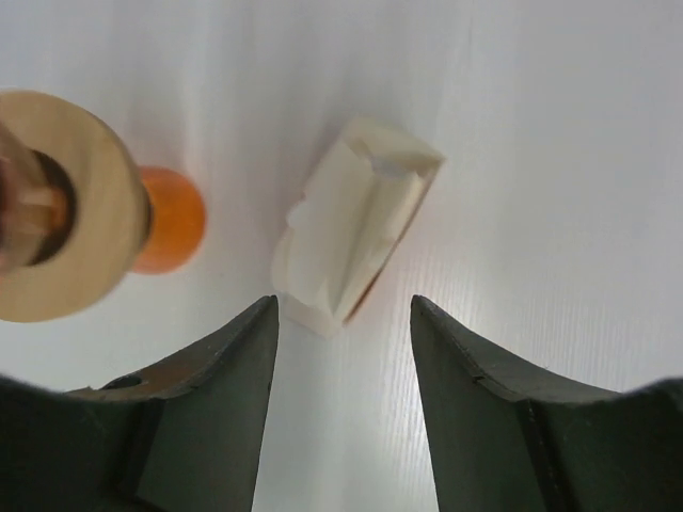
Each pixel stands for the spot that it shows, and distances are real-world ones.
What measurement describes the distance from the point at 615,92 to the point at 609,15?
0.198 feet

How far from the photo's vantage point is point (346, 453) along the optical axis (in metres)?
0.352

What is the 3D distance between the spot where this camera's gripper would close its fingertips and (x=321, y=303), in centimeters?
11.5

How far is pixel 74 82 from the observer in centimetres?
35.0

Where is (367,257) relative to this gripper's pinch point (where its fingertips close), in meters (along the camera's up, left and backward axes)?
(0.017, -0.013, -0.091)

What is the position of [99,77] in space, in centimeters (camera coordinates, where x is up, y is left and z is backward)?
(15.3, 20.9, -34.9)

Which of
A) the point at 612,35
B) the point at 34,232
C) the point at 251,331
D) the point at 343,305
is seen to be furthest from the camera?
the point at 612,35

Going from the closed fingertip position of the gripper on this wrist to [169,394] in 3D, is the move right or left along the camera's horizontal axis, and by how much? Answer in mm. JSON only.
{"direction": "left", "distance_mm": 28}

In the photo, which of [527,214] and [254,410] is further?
[527,214]

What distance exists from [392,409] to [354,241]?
178mm

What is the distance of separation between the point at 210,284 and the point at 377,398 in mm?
170

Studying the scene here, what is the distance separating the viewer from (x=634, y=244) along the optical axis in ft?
1.098

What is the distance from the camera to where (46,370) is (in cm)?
36.1

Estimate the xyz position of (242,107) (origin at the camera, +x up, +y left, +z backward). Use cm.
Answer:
(12.5, 8.6, -34.5)

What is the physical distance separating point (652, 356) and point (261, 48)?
40.9 centimetres

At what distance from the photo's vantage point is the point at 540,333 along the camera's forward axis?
341 mm

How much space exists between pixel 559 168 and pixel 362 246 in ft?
0.659

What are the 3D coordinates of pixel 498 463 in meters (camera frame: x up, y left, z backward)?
(-0.033, -0.024, -0.066)

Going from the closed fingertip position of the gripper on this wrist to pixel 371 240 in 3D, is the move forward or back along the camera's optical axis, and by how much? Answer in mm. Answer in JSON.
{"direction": "forward", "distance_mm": 87}

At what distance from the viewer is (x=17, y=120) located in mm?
211

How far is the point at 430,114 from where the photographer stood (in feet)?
1.108

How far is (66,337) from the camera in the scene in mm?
359

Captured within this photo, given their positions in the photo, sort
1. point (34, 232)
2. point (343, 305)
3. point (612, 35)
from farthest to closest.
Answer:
point (612, 35) → point (343, 305) → point (34, 232)

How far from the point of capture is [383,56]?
1.107ft

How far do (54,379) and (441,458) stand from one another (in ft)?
1.249

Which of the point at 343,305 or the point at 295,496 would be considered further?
the point at 295,496
